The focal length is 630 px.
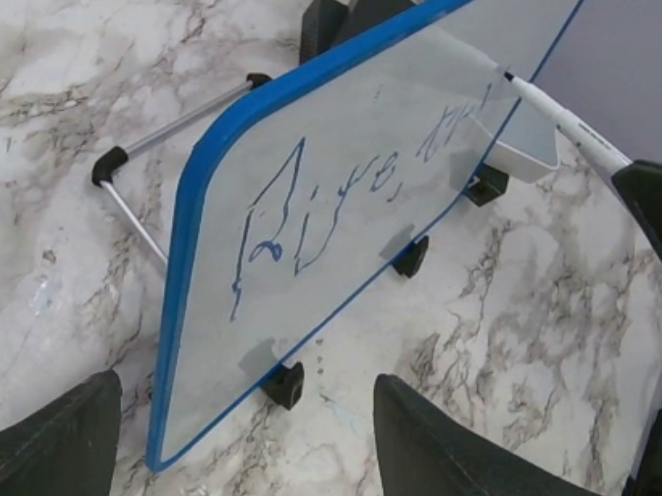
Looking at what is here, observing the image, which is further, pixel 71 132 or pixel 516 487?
pixel 71 132

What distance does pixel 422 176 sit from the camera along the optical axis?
12.88 inches

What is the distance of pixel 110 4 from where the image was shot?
15.58 inches

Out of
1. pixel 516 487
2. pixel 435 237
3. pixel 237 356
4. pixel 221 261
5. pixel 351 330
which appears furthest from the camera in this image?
pixel 435 237

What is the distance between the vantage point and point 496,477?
0.086 m

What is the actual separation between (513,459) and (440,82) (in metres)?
0.183

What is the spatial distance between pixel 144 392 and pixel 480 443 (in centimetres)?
25.1

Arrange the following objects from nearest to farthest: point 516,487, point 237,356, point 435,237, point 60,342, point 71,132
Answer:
1. point 516,487
2. point 237,356
3. point 60,342
4. point 71,132
5. point 435,237

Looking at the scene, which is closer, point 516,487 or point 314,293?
point 516,487

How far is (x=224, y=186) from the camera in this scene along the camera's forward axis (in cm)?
15.7

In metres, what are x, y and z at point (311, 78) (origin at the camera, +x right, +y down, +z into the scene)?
(-0.005, -0.042, 0.162)

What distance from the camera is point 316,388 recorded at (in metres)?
0.377

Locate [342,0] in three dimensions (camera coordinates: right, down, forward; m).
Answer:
(0.008, -0.195, 0.523)

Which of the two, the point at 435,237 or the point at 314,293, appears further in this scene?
the point at 435,237

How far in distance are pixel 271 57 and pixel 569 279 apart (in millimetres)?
312

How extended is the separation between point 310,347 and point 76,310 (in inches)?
5.57

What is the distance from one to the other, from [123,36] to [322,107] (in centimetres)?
26.6

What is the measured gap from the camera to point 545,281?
0.540 m

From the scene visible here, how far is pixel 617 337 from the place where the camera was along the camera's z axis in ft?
1.868

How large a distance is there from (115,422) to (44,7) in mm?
316

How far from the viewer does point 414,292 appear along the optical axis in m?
0.451

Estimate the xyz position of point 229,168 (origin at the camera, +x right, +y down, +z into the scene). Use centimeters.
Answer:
(-2.5, -1.9, 15.4)

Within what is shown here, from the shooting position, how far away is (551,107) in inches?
12.74
